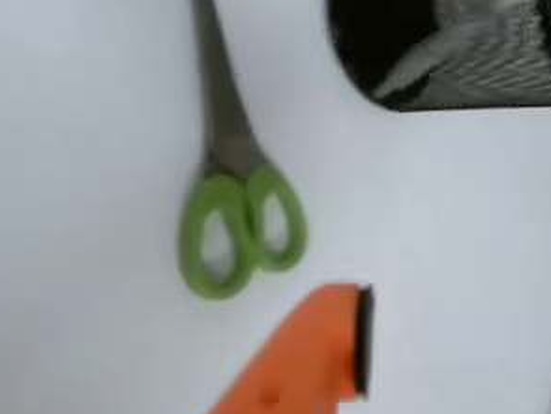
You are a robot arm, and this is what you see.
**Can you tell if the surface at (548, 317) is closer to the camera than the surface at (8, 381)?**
No.

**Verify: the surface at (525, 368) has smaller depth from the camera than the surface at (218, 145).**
No.

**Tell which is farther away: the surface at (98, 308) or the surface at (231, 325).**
The surface at (231, 325).

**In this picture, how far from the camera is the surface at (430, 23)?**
About 24.4 cm.

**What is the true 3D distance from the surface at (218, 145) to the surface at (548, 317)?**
About 30.5 cm.

